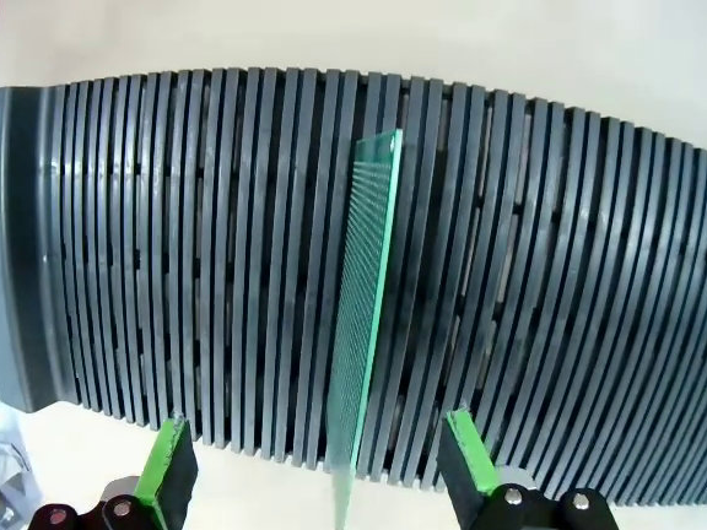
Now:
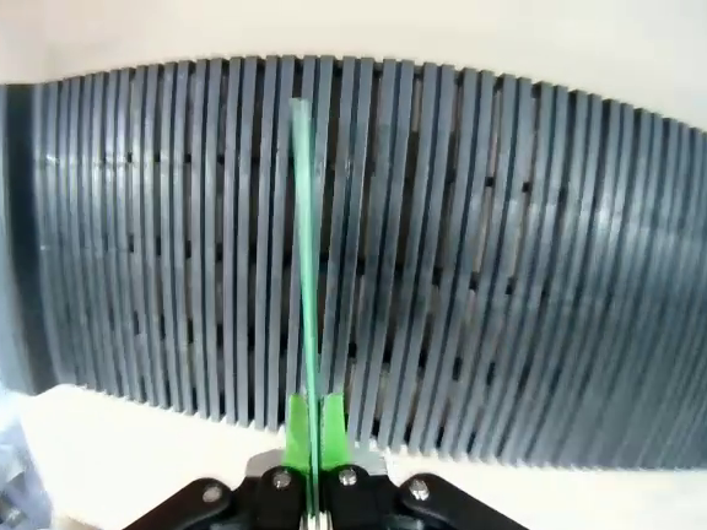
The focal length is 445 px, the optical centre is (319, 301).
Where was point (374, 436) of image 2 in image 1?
[387, 469]
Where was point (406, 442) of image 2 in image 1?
[420, 476]
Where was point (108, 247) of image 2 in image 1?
[113, 261]
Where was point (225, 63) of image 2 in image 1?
[242, 73]
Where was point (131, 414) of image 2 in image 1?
[132, 436]
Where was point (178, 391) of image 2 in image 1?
[182, 415]
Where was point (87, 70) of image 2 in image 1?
[96, 75]
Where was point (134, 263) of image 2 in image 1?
[139, 279]
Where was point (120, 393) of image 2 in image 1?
[122, 413]
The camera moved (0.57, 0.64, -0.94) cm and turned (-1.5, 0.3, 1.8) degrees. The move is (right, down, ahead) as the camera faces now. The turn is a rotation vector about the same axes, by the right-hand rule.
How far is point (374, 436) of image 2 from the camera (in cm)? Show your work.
Same point in image 1: (387, 469)
Lens distortion: too large to triangulate
Depth ≈ 21.6 cm
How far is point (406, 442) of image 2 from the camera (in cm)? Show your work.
Same point in image 1: (420, 476)
Lens distortion: too large to triangulate
Depth ≈ 21.3 cm
